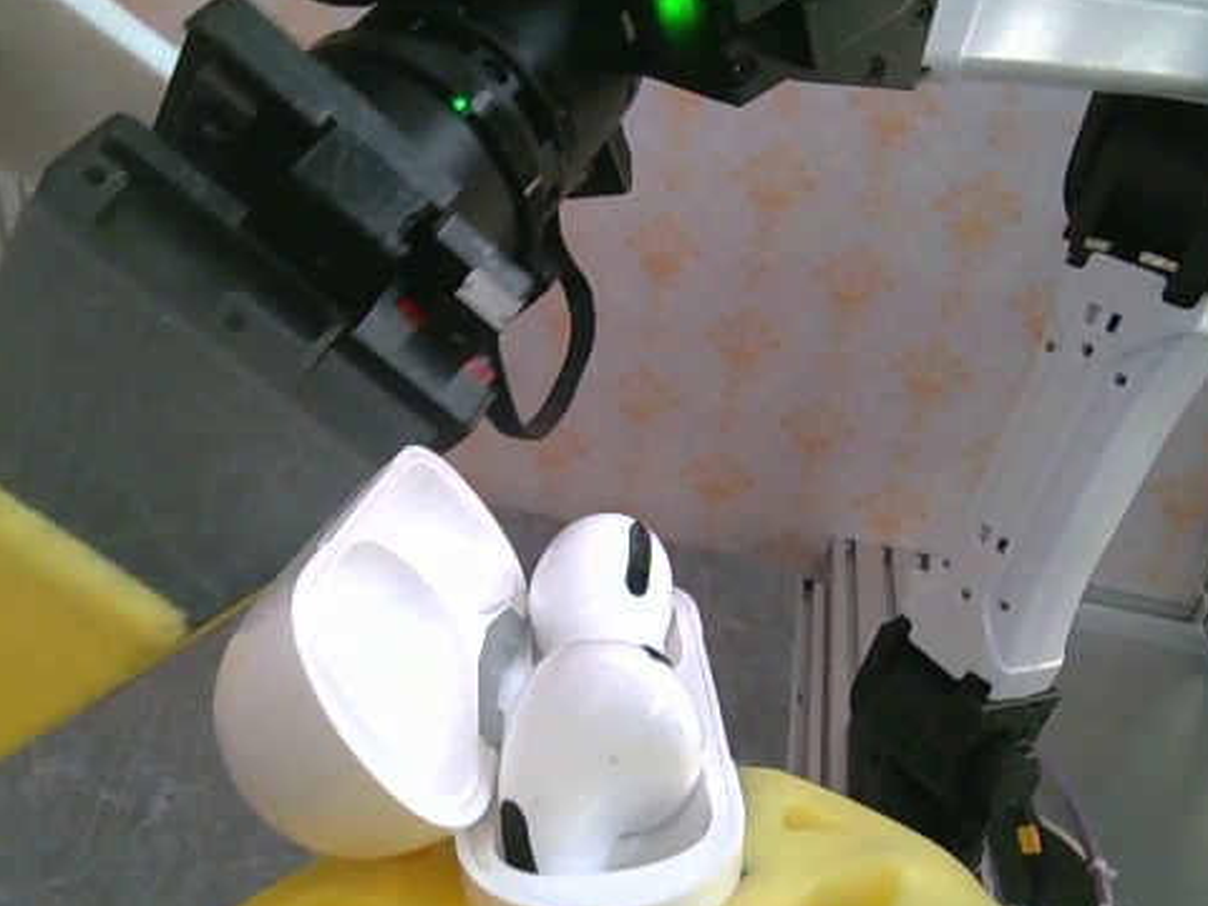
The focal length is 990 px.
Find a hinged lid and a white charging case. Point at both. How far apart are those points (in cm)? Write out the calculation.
Hinged lid: pixel (353, 680), depth ≈ 7.5 cm
White charging case: pixel (595, 889), depth ≈ 7.1 cm
Offset across the image ≈ 2.3 cm
Depth offset = 7.5 − 7.1 = 0.4 cm
Straight-line distance = √(offset across the image² + depth offset²) = √(2.3² + 0.4²) = 2.3 cm
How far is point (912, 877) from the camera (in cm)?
7.2
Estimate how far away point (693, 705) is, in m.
0.079
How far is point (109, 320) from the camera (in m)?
0.120
